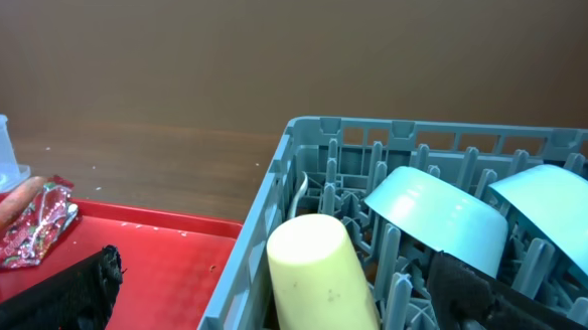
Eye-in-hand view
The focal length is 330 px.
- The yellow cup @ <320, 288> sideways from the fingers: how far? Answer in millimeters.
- 29 millimeters to the right
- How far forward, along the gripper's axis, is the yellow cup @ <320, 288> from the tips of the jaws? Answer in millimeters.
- 78 millimeters
